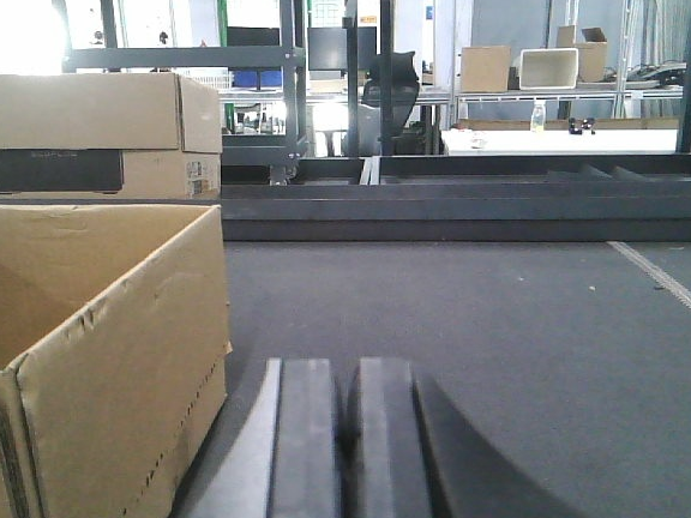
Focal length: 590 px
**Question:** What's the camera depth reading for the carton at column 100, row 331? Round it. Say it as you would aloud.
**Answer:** thirty-two centimetres

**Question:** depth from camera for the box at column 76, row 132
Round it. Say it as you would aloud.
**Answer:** one hundred nine centimetres

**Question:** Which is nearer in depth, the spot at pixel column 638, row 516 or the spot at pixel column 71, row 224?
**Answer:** the spot at pixel column 638, row 516

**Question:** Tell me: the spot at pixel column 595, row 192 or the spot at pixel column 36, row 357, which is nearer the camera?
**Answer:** the spot at pixel column 36, row 357

